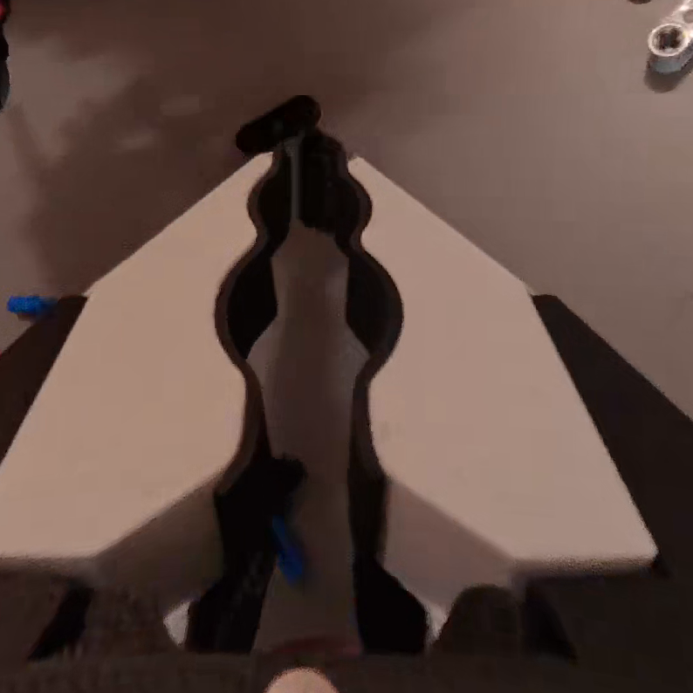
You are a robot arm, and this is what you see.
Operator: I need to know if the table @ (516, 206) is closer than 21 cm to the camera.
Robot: yes
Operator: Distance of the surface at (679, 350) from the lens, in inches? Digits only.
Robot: 5.4
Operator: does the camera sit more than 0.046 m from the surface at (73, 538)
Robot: yes
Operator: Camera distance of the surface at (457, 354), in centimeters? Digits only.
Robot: 8.8
